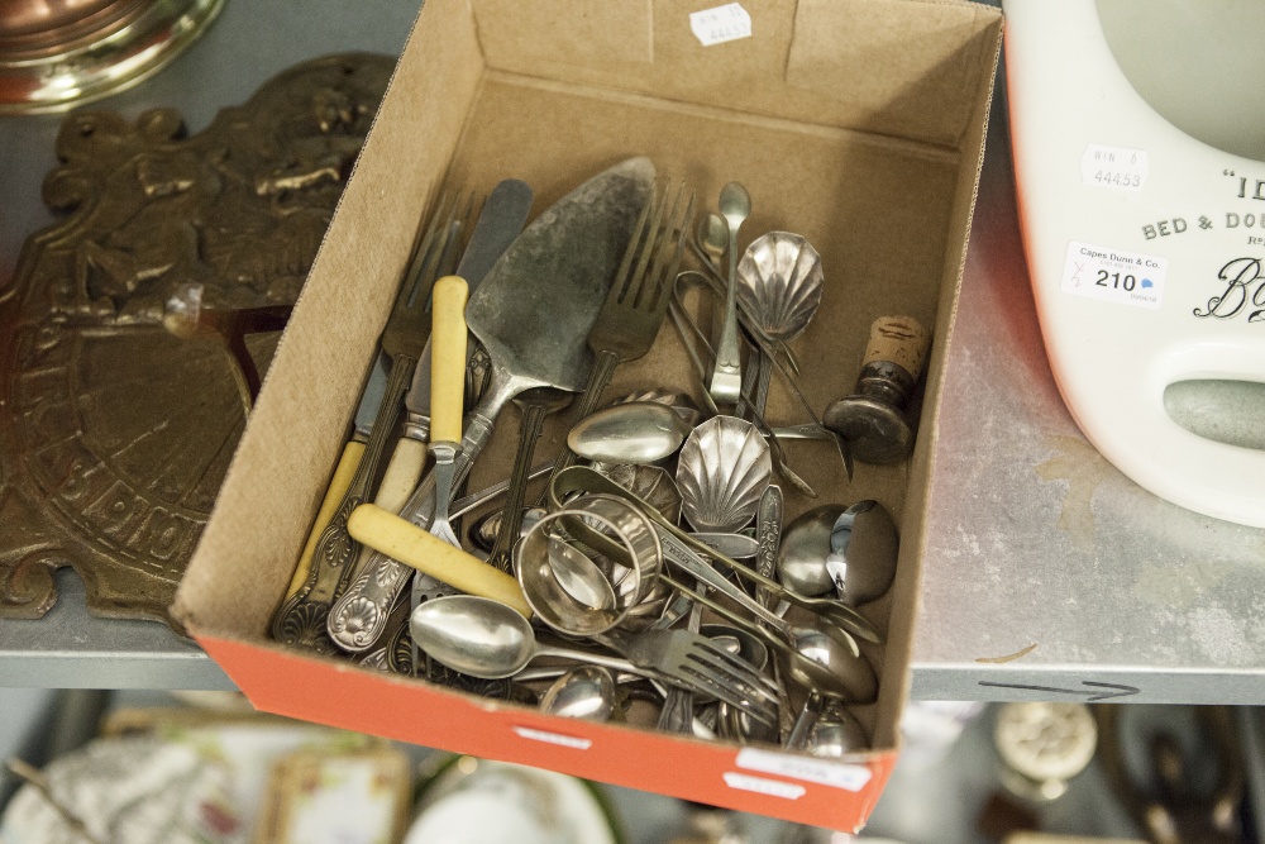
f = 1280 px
Query: Check the length of the cream coloured knife handle @ (434, 556).
A) 0.12 m
B) 0.08 m
C) 0.27 m
D) 0.18 m
Result: B)
Query: Looking at the picture, what's the actual width of the ornate silver knife handle @ (387, 572)?
A) 0.02 m
B) 0.01 m
Result: A)
Query: how long is the dinner fork @ (337, 538) actually, not in the image
A) 0.47 m
B) 0.30 m
C) 0.20 m
D) 0.13 m
Result: C)
Query: Looking at this photo, what's the depth of the ornate silver knife handle @ (387, 572)?
A) 0.27 m
B) 0.53 m
C) 0.07 m
D) 0.14 m
Result: B)
Query: What would a ruler say the ornate silver knife handle @ (387, 572) is, lengthwise?
A) 0.03 m
B) 0.02 m
C) 0.06 m
D) 0.11 m
Result: D)
Query: How far from the camera would you say the cream coloured knife handle @ (434, 556) is?
A) 0.97 m
B) 0.53 m
Result: B)
Query: how far apart the dinner fork @ (337, 538) and the cream coloured knife handle @ (434, 556)
A) 0.07 m
B) 0.05 m
Result: B)
